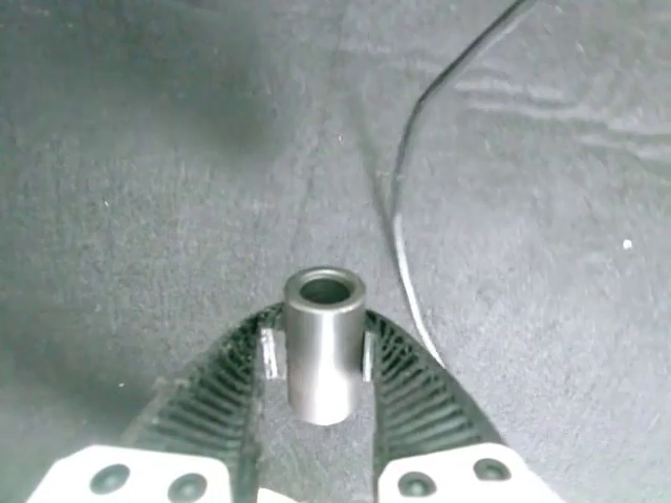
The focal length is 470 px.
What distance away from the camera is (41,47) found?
0.170 m

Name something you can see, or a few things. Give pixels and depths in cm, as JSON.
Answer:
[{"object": "grey metal sleeve", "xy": [326, 315], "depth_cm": 10.8}]

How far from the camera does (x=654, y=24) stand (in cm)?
16.8

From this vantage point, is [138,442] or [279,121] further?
[279,121]

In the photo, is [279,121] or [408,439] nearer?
[408,439]

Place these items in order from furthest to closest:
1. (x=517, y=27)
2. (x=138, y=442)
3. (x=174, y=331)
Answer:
(x=174, y=331) > (x=517, y=27) > (x=138, y=442)

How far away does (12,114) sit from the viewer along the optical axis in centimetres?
17.8

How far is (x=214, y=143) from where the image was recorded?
0.182m

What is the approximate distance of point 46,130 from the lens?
0.180m

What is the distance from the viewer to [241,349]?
0.107 metres

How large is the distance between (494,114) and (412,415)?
13.0 centimetres

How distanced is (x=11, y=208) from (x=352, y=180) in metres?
0.137

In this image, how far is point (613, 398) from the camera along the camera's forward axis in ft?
0.734

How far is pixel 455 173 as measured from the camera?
18.7cm

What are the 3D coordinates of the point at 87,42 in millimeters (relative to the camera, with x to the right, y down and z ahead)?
(-93, -75, 169)

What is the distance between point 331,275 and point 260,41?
9.9cm

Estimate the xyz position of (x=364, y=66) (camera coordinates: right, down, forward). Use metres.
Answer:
(0.006, -0.068, 0.173)
